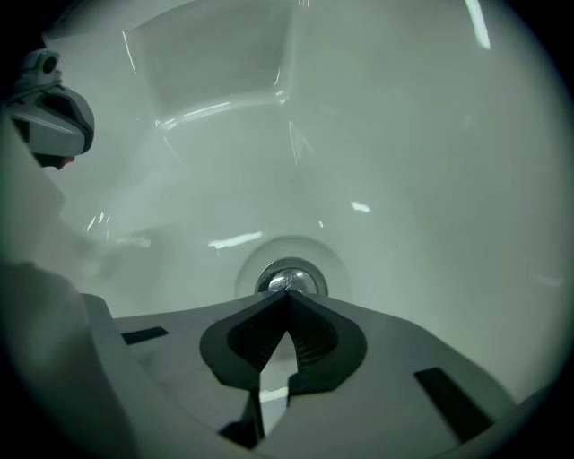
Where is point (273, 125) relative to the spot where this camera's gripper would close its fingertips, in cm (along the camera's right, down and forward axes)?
(-3.4, -34.4, 23.3)

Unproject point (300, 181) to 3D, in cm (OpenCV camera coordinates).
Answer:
(3.6, -11.6, 34.6)

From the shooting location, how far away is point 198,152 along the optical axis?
0.329 meters

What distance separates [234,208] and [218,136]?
227 millimetres

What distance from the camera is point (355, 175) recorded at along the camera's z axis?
345 mm

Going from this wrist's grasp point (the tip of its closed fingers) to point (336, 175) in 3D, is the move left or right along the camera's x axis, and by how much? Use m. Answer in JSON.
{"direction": "right", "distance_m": 0.141}

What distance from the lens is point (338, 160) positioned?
345 mm

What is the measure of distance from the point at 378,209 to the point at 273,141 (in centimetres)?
35.5

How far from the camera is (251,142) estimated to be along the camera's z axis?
1.117 ft

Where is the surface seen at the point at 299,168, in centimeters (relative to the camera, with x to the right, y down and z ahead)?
(3.1, -15.4, 34.5)

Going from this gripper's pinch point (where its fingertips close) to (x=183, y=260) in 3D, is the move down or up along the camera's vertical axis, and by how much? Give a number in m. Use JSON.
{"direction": "down", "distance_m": 0.040}

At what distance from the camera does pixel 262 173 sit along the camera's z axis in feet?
1.128

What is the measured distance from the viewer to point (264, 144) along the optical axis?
34.3cm

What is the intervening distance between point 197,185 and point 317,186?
32.9 cm

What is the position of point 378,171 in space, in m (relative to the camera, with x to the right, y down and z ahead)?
(0.275, -0.163, 0.348)

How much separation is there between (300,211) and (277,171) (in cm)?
12.2

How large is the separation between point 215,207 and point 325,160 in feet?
1.046

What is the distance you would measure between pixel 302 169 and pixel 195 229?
1.061 ft

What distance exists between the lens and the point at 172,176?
319mm

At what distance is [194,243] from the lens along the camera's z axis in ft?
1.033

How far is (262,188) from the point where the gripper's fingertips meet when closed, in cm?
28.5

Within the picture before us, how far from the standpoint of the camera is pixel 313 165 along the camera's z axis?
0.344 m
